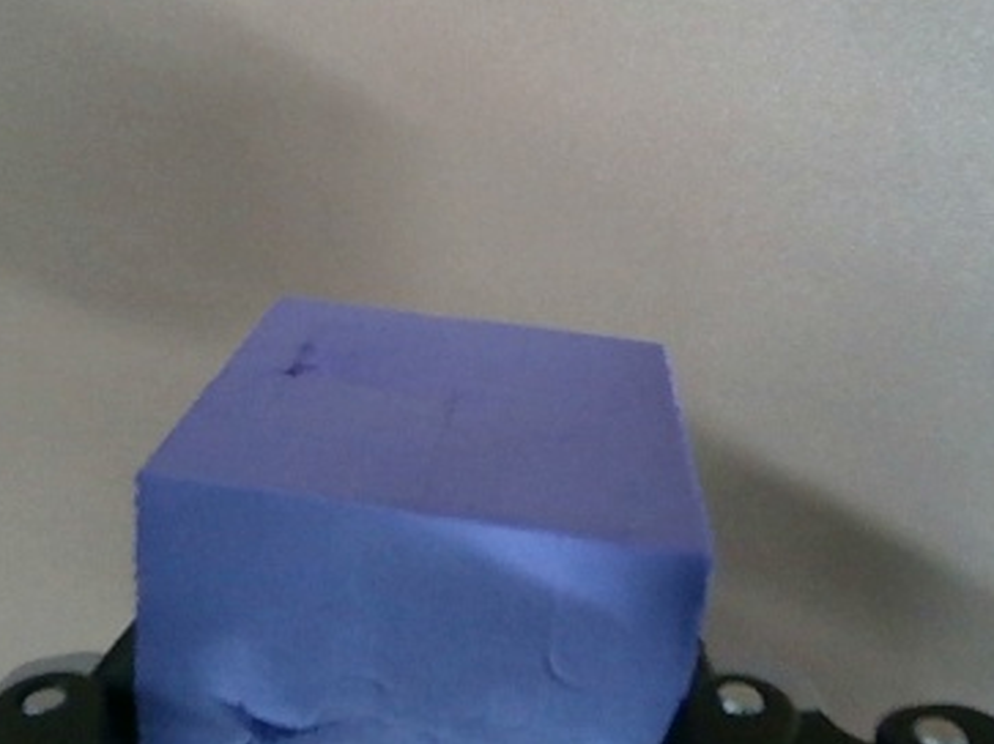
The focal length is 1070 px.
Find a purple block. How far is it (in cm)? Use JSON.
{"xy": [423, 559], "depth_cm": 10.5}
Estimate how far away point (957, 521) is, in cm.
28.6
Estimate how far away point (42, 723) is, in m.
0.109
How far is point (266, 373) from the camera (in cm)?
12.9
